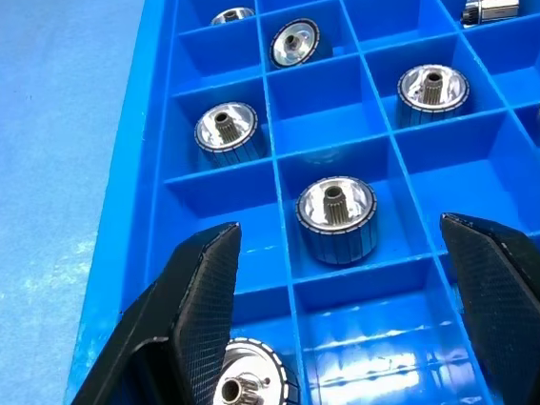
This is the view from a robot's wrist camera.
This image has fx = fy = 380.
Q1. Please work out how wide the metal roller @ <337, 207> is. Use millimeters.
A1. Measured across, the metal roller @ <337, 207> comes to 32 millimeters.

